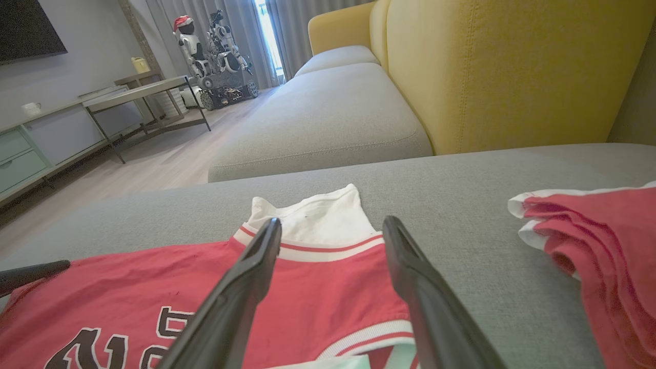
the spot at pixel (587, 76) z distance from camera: 39 cm
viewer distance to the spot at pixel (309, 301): 19 cm
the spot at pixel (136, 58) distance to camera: 257 cm
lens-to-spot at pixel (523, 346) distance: 15 cm
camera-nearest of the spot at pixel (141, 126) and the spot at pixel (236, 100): the spot at pixel (141, 126)
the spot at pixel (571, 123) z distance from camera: 43 cm
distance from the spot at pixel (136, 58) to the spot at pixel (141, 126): 79 cm
